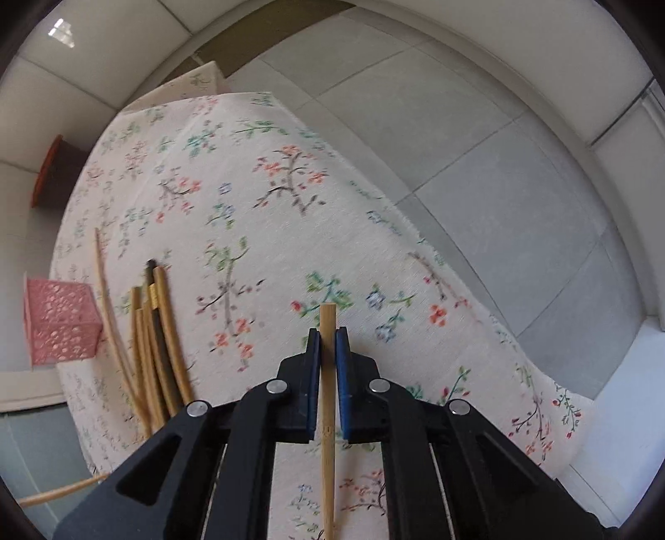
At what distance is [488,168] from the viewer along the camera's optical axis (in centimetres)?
35.3

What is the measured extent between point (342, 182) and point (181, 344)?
16.0 centimetres

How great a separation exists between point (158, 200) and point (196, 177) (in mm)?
49

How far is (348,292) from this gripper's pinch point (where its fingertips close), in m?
0.03

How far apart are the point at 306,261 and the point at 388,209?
64mm

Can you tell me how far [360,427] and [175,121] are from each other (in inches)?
11.63

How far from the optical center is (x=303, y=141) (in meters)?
0.17

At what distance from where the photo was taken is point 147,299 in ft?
0.56

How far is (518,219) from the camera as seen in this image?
1.101 feet

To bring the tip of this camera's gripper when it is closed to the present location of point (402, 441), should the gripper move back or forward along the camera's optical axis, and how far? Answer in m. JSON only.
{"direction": "back", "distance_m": 0.077}

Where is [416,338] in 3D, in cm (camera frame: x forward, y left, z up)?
(12.3, -4.5, -3.3)

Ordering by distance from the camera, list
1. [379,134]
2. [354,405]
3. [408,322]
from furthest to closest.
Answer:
1. [379,134]
2. [408,322]
3. [354,405]

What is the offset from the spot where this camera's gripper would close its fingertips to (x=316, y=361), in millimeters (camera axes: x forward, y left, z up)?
(-36, 5, 4)

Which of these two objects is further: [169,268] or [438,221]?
[438,221]

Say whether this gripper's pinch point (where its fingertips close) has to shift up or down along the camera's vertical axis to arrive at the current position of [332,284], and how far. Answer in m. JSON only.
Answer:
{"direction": "up", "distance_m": 0.031}

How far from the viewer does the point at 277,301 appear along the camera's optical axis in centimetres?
14.5

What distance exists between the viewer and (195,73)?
25.9 cm

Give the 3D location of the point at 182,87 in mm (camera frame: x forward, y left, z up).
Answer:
(261, 219, 281)

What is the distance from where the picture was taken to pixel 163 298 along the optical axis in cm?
16.5

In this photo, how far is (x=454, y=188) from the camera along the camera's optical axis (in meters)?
0.37

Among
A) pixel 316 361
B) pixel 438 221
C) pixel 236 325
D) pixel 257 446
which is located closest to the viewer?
pixel 257 446

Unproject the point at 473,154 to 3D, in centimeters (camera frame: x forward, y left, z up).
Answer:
(36.1, -25.6, 21.1)

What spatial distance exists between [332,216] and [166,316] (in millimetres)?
142

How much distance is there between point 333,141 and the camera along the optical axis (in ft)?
1.40

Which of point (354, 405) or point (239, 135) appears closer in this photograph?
point (354, 405)

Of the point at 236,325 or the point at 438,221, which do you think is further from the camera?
the point at 438,221

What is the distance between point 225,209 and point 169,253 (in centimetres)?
6.1
